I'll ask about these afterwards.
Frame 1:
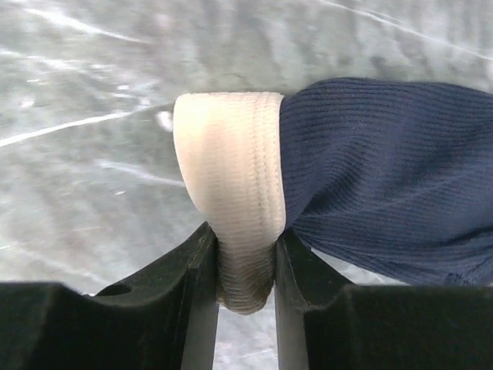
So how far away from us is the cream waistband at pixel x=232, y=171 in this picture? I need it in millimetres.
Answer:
Estimated at 116 mm.
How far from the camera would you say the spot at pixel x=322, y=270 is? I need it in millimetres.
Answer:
About 88 mm from the camera.
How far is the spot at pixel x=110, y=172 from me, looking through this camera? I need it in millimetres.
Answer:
Estimated at 143 mm.
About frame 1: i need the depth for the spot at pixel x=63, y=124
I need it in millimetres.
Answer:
Approximately 131 mm.
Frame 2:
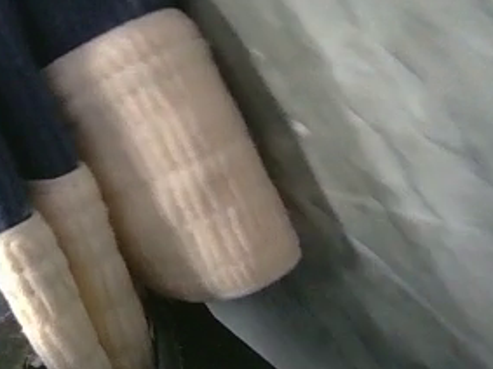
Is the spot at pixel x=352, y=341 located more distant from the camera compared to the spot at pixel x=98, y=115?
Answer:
yes
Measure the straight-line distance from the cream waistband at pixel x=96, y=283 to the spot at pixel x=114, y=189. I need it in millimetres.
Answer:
About 12 mm, straight-line.
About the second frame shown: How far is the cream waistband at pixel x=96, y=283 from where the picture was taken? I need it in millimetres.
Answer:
Somewhere near 96 mm.
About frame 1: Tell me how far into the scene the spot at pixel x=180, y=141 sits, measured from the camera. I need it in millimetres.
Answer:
Roughly 122 mm from the viewpoint.
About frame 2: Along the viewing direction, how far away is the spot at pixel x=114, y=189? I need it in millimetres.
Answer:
Maybe 94 mm.
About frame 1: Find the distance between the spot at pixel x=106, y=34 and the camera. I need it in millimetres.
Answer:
The camera is 115 mm from the spot at pixel x=106, y=34.
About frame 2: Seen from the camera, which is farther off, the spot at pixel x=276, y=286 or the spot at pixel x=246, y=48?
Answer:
The spot at pixel x=276, y=286 is deeper.
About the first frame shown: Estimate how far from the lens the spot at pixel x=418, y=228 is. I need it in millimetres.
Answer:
Close to 143 mm.
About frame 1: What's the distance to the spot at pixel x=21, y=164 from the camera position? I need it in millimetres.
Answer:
139 mm from the camera.
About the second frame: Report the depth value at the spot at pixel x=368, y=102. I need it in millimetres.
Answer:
About 81 mm.
